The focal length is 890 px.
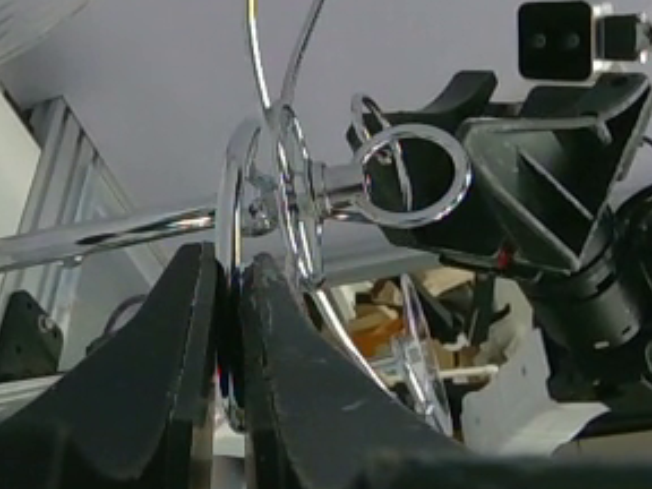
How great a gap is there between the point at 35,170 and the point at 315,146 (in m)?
0.264

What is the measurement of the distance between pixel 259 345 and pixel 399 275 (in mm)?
848

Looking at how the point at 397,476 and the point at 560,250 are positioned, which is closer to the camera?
the point at 397,476

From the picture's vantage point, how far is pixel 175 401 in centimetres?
8.5

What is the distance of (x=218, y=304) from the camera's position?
11.7cm

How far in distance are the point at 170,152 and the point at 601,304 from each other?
1.715ft

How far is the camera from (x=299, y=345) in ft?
0.333

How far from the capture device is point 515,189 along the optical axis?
0.352 m

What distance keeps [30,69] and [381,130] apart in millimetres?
524

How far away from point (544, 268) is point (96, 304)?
51.5 centimetres

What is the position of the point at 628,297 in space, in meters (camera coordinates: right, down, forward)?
(0.143, 0.024, 0.446)

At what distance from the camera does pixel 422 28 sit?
0.740 m

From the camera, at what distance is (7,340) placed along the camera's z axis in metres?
0.644

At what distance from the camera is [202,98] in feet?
2.648

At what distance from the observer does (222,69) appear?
77.9 cm

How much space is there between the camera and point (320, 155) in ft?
2.789

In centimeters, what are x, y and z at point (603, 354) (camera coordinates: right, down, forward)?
(14.0, 5.5, 47.9)

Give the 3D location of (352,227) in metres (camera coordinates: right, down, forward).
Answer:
(0.025, -0.019, 0.951)
